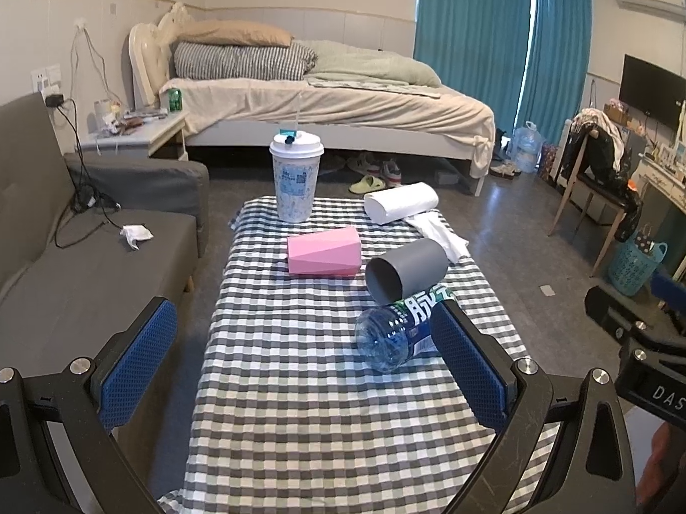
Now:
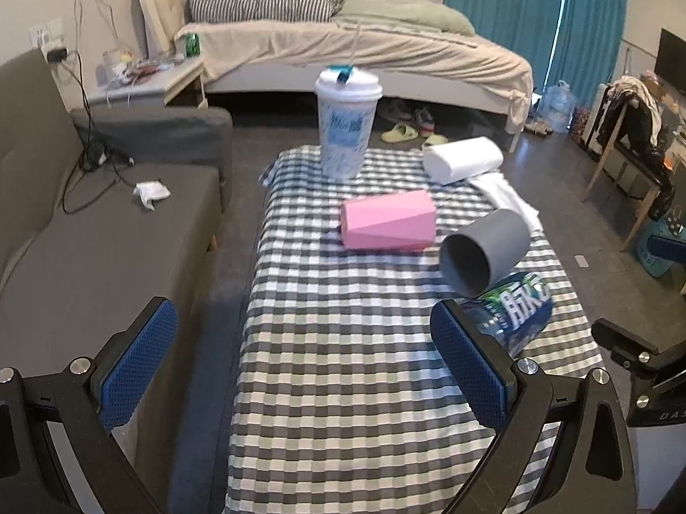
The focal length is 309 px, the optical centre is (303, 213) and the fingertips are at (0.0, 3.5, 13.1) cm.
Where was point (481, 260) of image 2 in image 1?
[396, 279]
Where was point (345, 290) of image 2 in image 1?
[286, 303]
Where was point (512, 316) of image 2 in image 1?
[414, 315]
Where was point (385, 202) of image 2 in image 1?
[320, 236]
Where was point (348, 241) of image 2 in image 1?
[291, 268]
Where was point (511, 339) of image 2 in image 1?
[412, 333]
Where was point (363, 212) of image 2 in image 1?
[301, 244]
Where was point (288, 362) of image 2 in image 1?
[240, 353]
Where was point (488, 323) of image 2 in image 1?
[394, 322]
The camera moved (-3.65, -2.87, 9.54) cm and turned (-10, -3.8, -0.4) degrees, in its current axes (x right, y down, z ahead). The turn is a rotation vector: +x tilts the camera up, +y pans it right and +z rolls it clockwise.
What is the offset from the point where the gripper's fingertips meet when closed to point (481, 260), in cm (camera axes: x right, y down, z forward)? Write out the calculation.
In image 1: (396, 279)
Lens distortion: too large to triangulate
Estimated depth ~ 29.6 cm
Right of the camera ~ 19.7 cm
Down from the camera ~ 5.2 cm
Offset = (right, down, depth) - fingertips = (19.7, 5.2, 29.6) - (0.0, 3.5, 13.1) = (19.7, 1.7, 16.5) cm
Between the fingers? no
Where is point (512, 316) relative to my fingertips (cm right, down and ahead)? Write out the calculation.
In image 1: (414, 315)
Lens distortion: too large to triangulate
Estimated depth ~ 19.4 cm
Right of the camera ~ 16.7 cm
Down from the camera ~ 8.2 cm
Offset = (right, down, depth) - fingertips = (16.7, 8.2, 19.4) - (0.0, 3.5, 13.1) = (16.7, 4.7, 6.3) cm
Between the fingers? no
